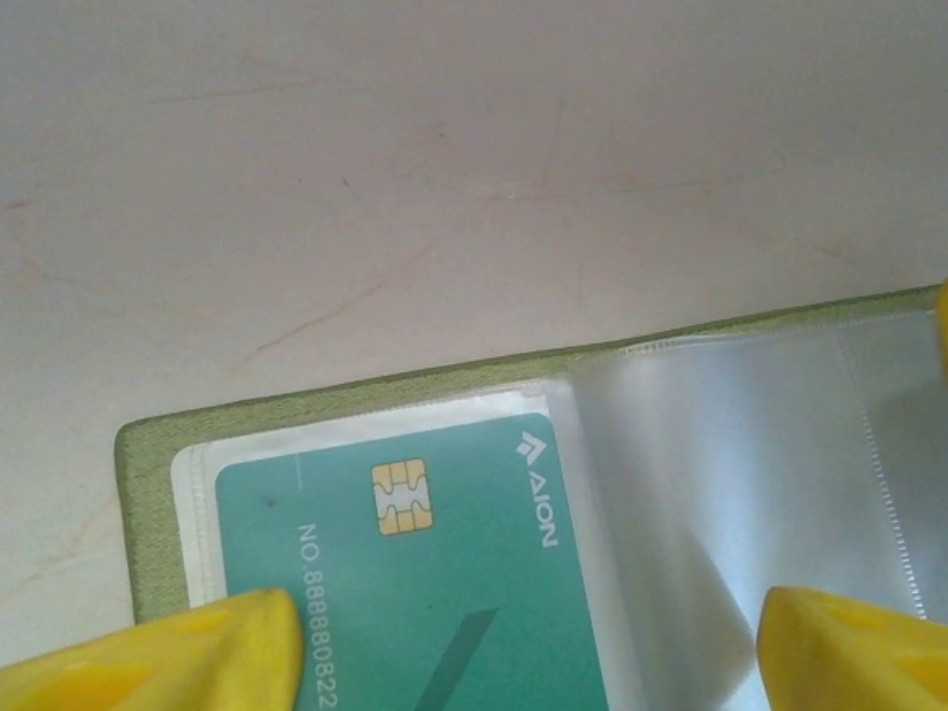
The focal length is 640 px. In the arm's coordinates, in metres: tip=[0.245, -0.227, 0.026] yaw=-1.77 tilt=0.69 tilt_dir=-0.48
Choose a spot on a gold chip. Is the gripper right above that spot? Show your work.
Gold chip: at (403, 497)
Spot straight below the gripper: (511, 611)
Offset right in the image ≈ -0.018 m
Offset up in the image ≈ 0.019 m
Image right, in the arm's axes = (cos(yaw), sin(yaw)) = (cos(-1.77), sin(-1.77)) = (-0.198, -0.980)
Image up, in the arm's axes = (-sin(yaw), cos(yaw)) = (0.980, -0.198)
Move = offset right · image right + offset up · image up = -0.018 · (-0.198, -0.980) + 0.019 · (0.980, -0.198) = (0.022, 0.014) m
Goal = tip + move = (0.245, -0.227) + (0.022, 0.014) = (0.267, -0.213) m
Length of the move = √(0.022² + 0.014²) = 0.026 m
Lined up (within 0.02 m)? 0.026 ≥ 0.02, so no
